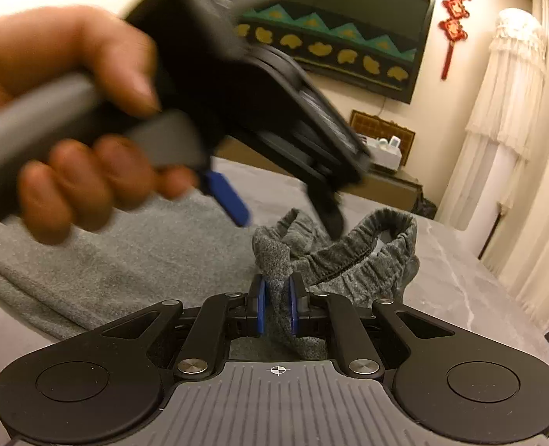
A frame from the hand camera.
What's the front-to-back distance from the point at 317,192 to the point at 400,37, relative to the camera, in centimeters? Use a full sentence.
How much farther the point at 400,37 is than the point at 317,192 from the camera: 121.0 cm.
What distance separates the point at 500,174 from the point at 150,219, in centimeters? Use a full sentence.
From the point at 500,174 to the point at 150,219 it is 176.8 cm.
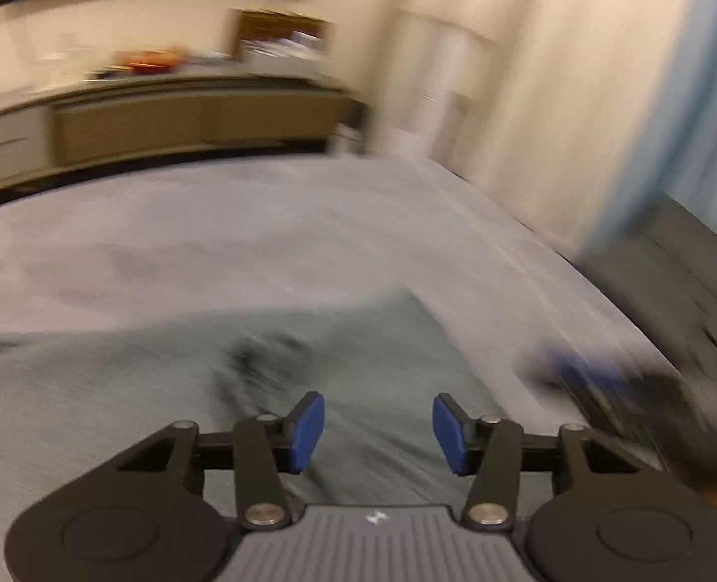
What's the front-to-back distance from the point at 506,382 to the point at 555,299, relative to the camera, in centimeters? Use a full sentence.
How much farther the point at 555,299 is than the point at 506,382 from the camera: 10.8 cm.
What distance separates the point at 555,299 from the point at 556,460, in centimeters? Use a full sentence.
From the point at 555,299 to the point at 556,460 it is 34.9 cm.
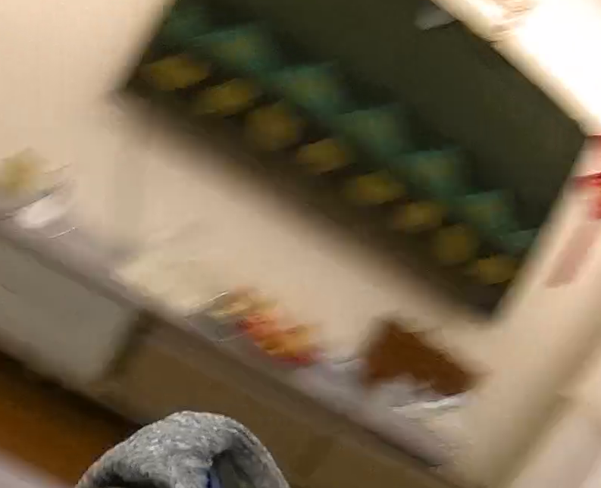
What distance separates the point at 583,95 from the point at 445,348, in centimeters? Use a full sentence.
From the point at 583,95 to the point at 445,348 it is 103.3 cm.
